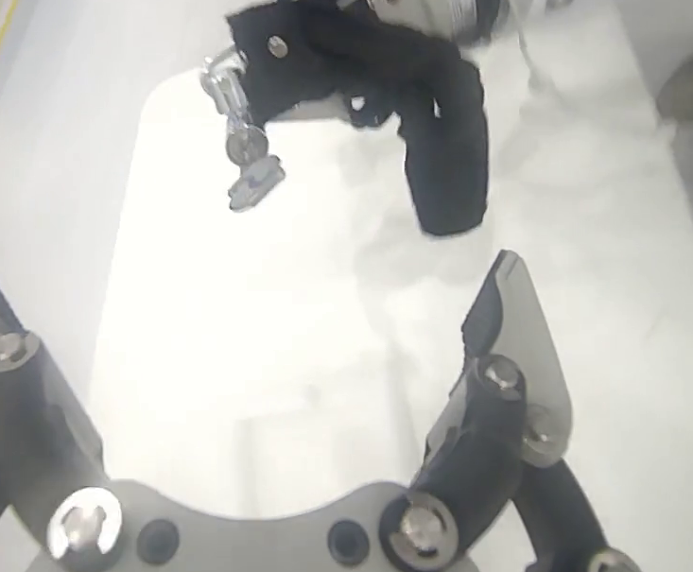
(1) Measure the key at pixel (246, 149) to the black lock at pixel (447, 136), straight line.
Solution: roughly 10.9 centimeters
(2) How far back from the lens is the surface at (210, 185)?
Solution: roughly 53.8 centimeters
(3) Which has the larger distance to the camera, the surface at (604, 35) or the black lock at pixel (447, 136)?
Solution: the surface at (604, 35)
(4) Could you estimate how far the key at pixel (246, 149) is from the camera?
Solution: roughly 17.7 centimeters
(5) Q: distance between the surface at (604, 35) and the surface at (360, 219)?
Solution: roughly 27.1 centimeters
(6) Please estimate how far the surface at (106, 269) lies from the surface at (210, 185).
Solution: roughly 117.5 centimeters
